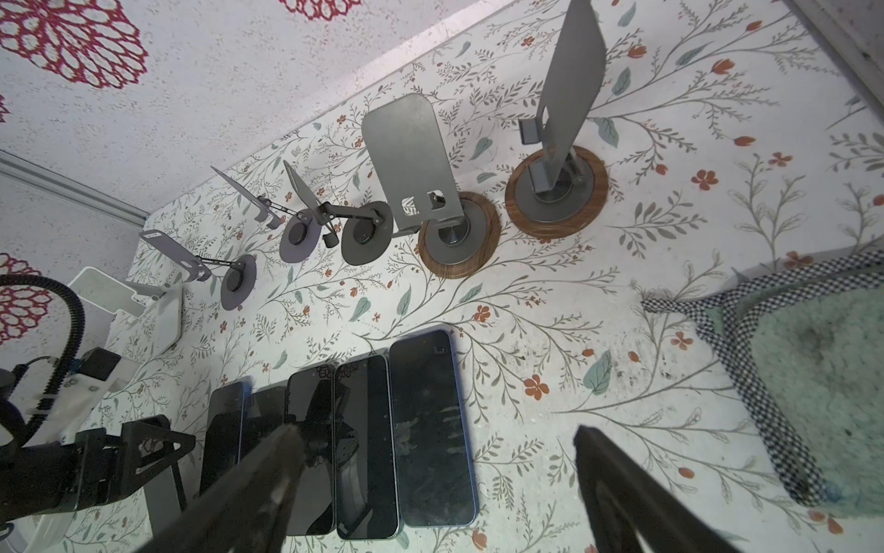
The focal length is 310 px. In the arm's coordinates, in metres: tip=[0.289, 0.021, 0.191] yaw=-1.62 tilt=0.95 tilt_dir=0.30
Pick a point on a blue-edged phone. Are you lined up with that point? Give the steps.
Blue-edged phone: pixel (222, 452)
Where the gripper would land if lowered straight down: (540, 427)
Offset right in the picture ≈ -0.384 m
Offset up in the picture ≈ -0.034 m
Picture right, in the arm's axes = (cos(yaw), sin(yaw)) = (cos(-1.62), sin(-1.62)) = (-0.049, -0.999)
Picture up, in the arm's axes = (-sin(yaw), cos(yaw)) = (0.999, -0.049)
Move = offset right × picture right + offset up × picture up = -0.384 × (-0.049, -0.999) + (-0.034) × (0.999, -0.049) = (-0.015, 0.385) m
Target = tip + move = (0.289, 0.021) + (-0.015, 0.385) = (0.274, 0.406) m
Distance to move = √((-0.015)² + 0.385²) = 0.385 m
Lined up (within 0.02 m)? 0.385 ≥ 0.02, so no
